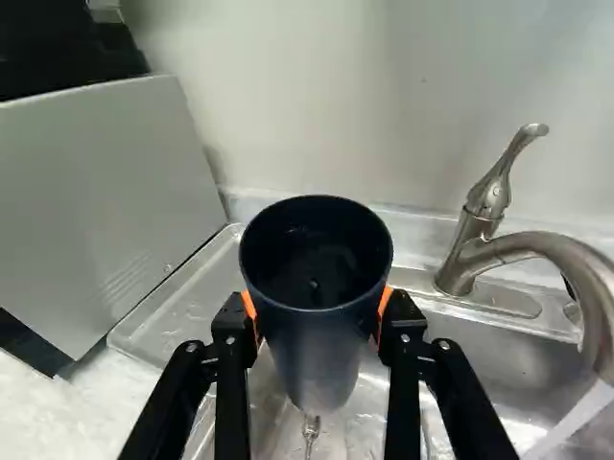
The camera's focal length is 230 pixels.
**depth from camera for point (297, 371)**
12.9 cm

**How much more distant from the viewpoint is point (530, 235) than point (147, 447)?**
13.9 cm

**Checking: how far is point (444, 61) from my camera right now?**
30.7 cm

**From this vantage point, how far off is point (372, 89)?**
35.3 cm

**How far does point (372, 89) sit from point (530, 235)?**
29.1 cm

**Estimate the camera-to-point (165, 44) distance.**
41.0 cm

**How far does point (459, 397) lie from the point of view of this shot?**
9.5 cm

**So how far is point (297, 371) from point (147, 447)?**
7.0 cm

